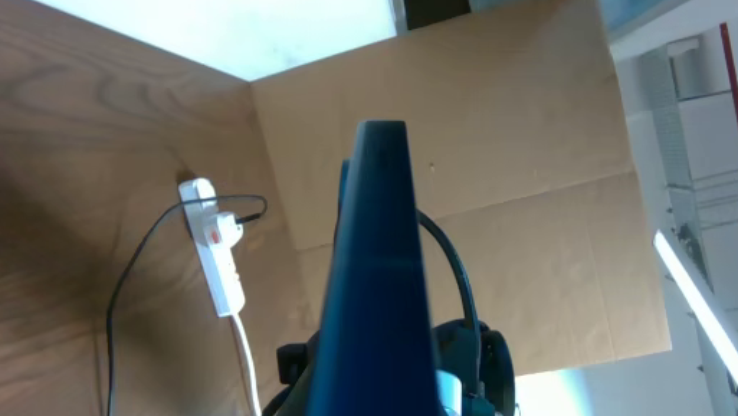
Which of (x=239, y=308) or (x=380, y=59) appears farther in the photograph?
(x=380, y=59)

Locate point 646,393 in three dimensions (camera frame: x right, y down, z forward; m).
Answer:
(2.196, 1.469, 3.663)

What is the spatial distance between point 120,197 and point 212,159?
27.5 cm

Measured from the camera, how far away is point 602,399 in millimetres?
3717

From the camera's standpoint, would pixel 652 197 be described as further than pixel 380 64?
Yes

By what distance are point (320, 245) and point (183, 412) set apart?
1.909 ft

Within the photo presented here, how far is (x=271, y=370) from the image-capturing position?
82.6cm

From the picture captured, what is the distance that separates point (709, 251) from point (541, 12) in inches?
116.10

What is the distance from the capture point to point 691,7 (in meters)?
2.556

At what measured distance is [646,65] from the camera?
339.6 cm

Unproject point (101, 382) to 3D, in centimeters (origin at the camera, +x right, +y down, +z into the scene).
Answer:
(-25.8, 16.8, 44.7)

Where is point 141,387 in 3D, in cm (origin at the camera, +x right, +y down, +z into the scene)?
(-24.4, 19.3, 49.7)

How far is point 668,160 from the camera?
11.080 ft

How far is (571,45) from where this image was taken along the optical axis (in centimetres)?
96.0

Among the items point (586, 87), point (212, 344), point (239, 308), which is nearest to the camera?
point (212, 344)

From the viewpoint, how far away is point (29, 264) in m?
0.400

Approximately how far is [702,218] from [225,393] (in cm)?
341.3

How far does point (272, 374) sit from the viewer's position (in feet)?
2.721

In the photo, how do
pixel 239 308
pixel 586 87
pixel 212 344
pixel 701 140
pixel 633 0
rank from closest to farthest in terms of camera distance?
pixel 212 344, pixel 239 308, pixel 586 87, pixel 701 140, pixel 633 0

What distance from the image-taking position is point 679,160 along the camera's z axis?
3.211 meters

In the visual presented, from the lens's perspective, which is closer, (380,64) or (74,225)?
(74,225)

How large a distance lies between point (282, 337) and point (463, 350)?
0.704 m

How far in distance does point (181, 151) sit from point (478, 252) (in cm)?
65.9
